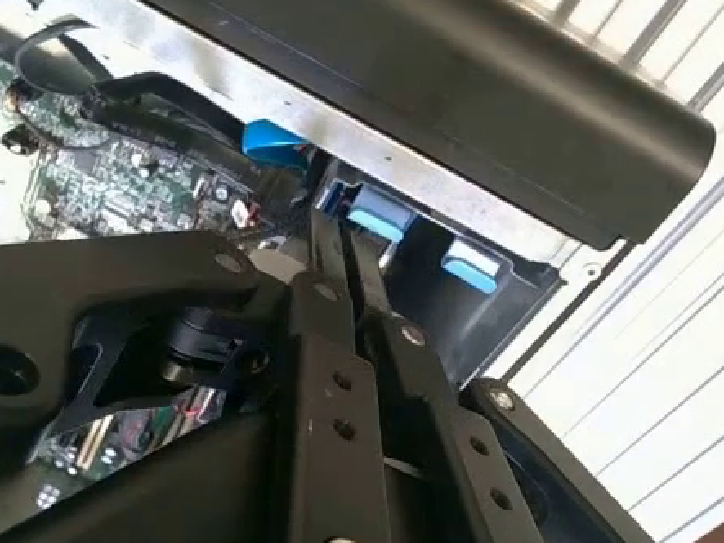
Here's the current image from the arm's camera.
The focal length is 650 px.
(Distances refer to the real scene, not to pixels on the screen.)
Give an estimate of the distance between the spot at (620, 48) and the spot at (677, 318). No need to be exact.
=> 16 centimeters
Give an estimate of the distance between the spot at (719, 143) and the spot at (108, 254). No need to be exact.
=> 32 centimeters
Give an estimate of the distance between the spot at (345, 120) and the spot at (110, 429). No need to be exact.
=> 34 centimeters
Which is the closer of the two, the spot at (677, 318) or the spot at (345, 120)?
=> The spot at (345, 120)
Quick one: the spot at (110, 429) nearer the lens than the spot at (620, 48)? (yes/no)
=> No
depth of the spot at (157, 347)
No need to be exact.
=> 10 centimeters
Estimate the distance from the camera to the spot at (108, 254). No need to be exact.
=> 9 centimeters
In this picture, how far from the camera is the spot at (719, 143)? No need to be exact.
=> 33 centimeters
